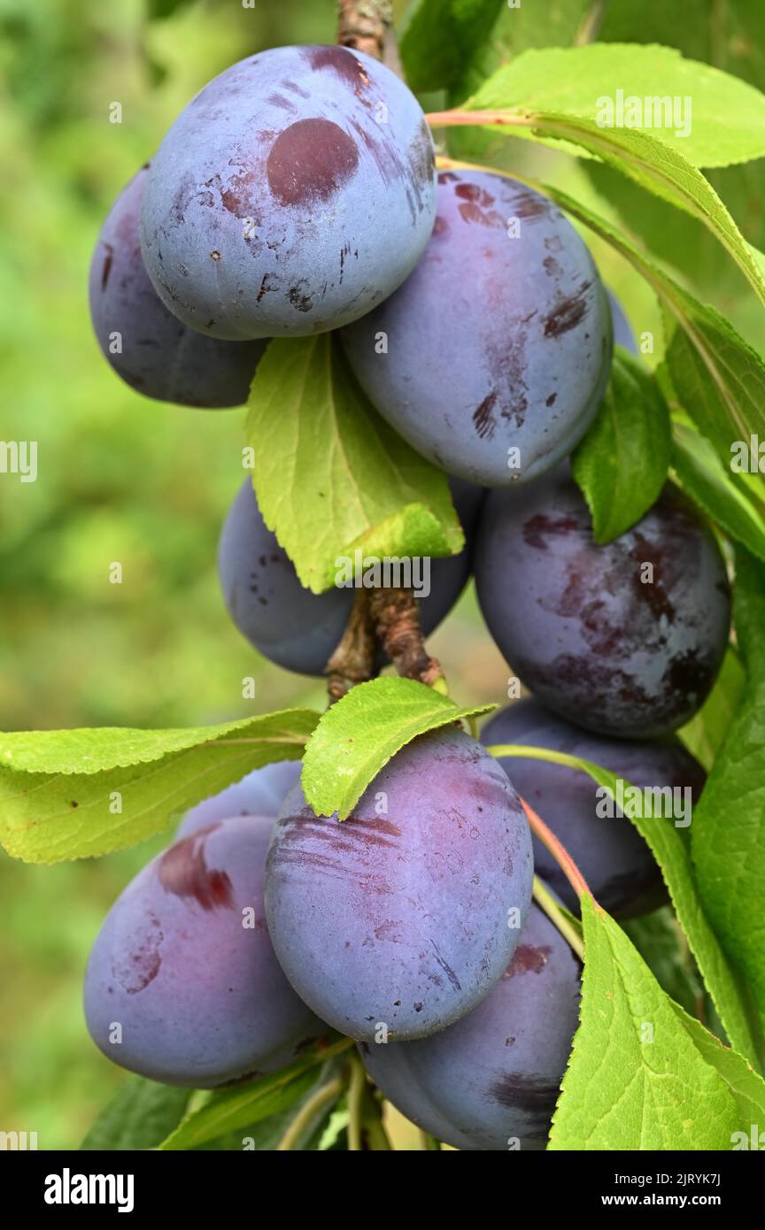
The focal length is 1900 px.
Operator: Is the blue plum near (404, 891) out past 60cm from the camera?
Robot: no
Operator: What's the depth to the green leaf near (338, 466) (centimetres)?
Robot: roughly 31.9cm
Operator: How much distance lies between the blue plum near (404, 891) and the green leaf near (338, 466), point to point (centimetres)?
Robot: roughly 8.1cm
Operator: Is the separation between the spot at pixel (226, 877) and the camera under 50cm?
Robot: yes
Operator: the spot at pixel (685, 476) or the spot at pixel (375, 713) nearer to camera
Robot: the spot at pixel (375, 713)
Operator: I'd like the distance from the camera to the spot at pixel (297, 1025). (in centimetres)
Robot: roughly 31.3cm
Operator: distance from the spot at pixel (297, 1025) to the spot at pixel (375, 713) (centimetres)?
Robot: roughly 6.3cm
